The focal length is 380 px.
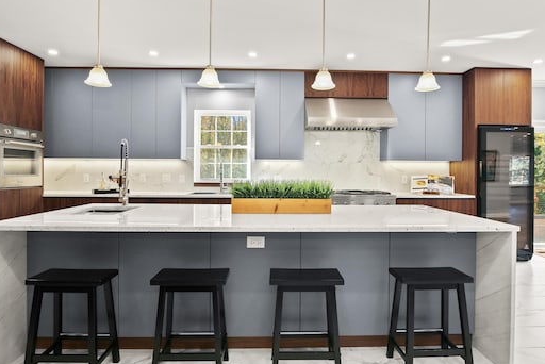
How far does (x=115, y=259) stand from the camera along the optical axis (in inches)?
94.1

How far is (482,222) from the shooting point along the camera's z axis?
7.12 feet

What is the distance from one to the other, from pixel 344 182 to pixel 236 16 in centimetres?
280

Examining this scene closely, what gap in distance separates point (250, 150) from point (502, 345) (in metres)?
3.69

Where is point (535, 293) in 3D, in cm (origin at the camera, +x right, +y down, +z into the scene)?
(256, 108, 362)

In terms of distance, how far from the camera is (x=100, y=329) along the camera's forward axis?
2.41 meters

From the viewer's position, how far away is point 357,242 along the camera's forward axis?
240cm

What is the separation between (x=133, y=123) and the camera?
192 inches

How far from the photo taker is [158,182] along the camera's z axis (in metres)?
5.23

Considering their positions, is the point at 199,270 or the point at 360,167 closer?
the point at 199,270

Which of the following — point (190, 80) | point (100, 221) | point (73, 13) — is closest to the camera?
point (100, 221)

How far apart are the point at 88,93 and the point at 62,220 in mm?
3288

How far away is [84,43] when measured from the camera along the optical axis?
13.1 ft

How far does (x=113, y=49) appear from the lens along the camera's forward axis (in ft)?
13.7

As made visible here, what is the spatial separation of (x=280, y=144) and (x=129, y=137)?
1.95m

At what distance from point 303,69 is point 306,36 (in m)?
1.13

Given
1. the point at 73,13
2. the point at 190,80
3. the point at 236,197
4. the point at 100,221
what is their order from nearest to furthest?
the point at 100,221 < the point at 236,197 < the point at 73,13 < the point at 190,80

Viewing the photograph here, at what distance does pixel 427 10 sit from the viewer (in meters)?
3.12

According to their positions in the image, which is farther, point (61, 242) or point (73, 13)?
point (73, 13)

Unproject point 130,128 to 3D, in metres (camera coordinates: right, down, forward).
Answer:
(-1.83, -0.69, 4.87)

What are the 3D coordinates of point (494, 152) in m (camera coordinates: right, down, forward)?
(2.82, -0.37, 4.72)

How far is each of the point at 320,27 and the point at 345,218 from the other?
6.82ft
